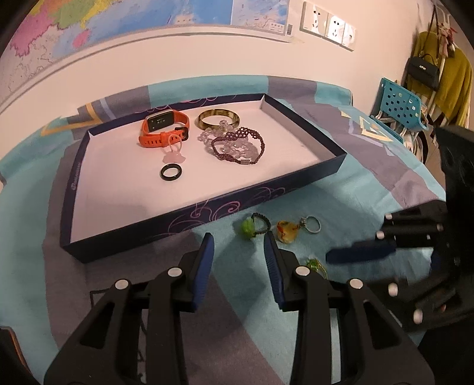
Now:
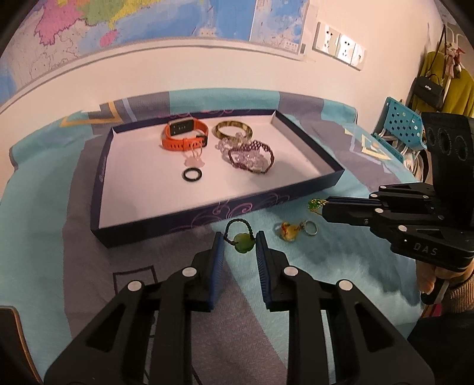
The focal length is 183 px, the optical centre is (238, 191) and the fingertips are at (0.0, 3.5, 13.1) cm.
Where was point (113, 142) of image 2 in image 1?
[89, 145]
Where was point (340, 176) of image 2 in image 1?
[342, 161]
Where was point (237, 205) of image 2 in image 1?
[222, 204]
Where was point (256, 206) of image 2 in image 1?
[245, 204]
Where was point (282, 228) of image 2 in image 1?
[278, 228]
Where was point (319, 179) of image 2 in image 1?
[319, 166]
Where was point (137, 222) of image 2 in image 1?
[112, 231]
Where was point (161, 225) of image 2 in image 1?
[138, 234]
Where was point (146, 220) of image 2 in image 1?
[122, 229]
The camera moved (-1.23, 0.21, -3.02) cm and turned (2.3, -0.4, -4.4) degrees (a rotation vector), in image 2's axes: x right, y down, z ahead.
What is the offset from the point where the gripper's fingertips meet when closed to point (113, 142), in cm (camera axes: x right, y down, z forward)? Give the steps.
Match in image 1: (89, 145)
Lens distortion: too large to triangulate
Depth ≈ 21.9 cm
Right of the camera ≈ -18.7 cm
Down from the camera ≈ -7.3 cm
Offset = (right, down, depth) − fingertips = (-18.7, -7.3, 21.9) − (0.0, 3.5, 13.1) = (-18.7, -10.8, 8.8) cm
If I closed now, would that point be between the fingertips? no
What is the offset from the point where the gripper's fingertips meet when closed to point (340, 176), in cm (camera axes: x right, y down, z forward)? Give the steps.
Match in image 1: (342, 161)
Lens distortion: too large to triangulate
Depth ≈ 22.5 cm
Right of the camera ≈ 14.1 cm
Down from the camera ≈ -2.1 cm
Offset = (right, down, depth) − fingertips = (14.1, -2.1, 22.5) − (0.0, 3.5, 13.1) = (14.1, -5.6, 9.4) cm
If I closed now, would that point be between the fingertips? no
